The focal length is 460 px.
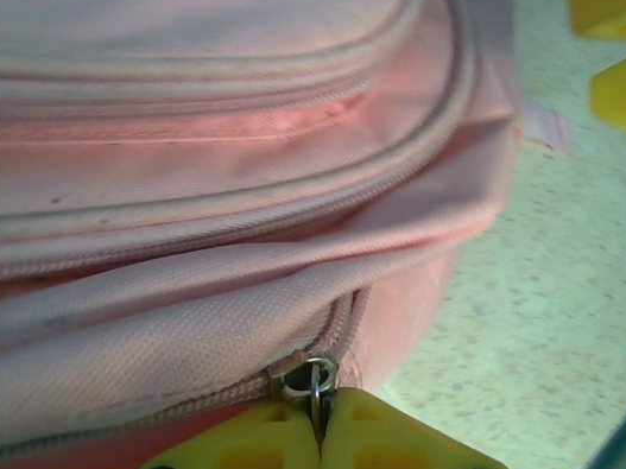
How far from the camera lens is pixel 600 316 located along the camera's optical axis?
27.1 cm

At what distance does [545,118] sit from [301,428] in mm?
290

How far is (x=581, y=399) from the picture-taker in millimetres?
250

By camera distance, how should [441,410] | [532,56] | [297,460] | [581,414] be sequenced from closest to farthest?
[297,460]
[441,410]
[581,414]
[532,56]

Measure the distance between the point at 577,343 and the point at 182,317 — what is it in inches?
9.83

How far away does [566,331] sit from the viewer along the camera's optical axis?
0.258 metres

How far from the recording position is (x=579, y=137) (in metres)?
0.305

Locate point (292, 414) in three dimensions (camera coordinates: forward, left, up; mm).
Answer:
(79, 3, -31)

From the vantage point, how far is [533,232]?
0.268 metres

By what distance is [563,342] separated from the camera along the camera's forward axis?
10.04 inches

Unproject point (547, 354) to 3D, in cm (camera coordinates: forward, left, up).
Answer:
(24.9, -12.8, -6.6)

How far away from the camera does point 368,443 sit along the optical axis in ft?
0.226

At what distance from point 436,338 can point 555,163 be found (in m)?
0.148

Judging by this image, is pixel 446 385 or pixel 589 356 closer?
pixel 446 385

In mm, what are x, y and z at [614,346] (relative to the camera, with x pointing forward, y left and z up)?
(270, -179, -66)

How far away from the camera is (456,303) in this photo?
0.235m

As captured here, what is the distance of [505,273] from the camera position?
25.2 centimetres

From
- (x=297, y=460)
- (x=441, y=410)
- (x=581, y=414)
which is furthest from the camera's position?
(x=581, y=414)

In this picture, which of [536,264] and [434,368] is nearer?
[434,368]

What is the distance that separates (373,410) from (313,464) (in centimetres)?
2.0

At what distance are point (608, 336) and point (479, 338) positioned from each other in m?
0.097

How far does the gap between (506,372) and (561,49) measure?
229 mm

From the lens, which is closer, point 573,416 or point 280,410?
point 280,410
